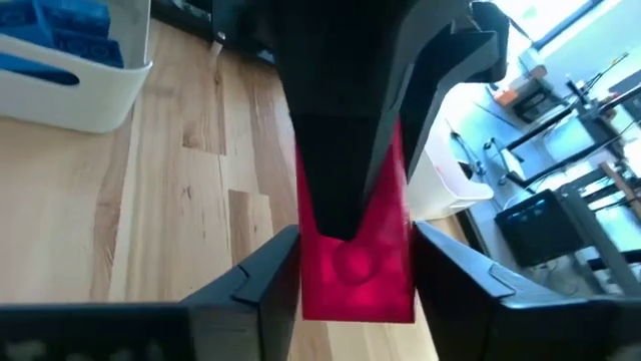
**Question:** How far off is the blue block at (98, 49) from the hand's fingertips? Tell me briefly.
**Answer:** The separation between the fingertips and the blue block at (98, 49) measures 29 centimetres.

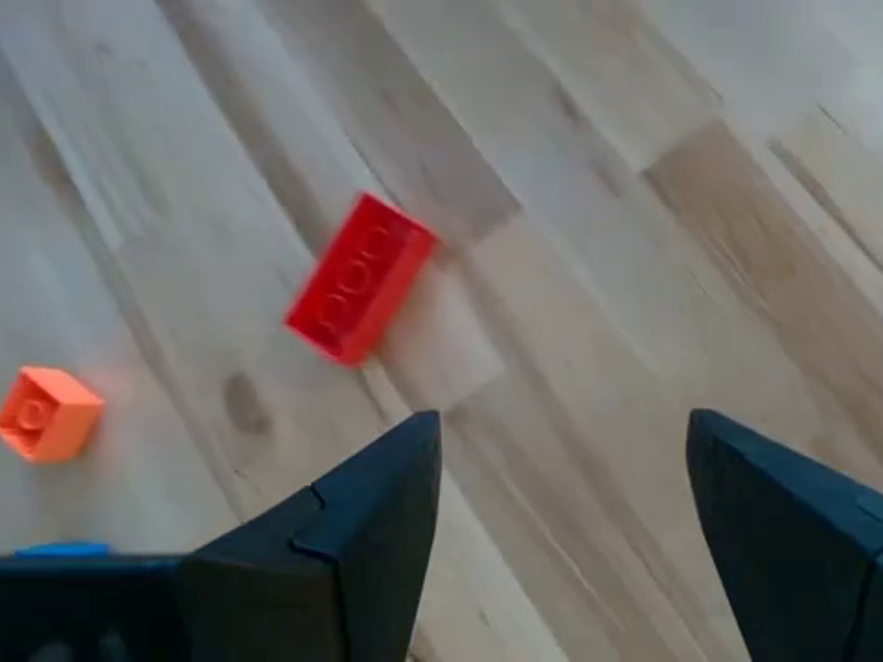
**Question:** How far off is the orange-red studded block at (46, 416) from the hand's fingertips? Tell me briefly.
**Answer:** The separation between the fingertips and the orange-red studded block at (46, 416) measures 27 centimetres.

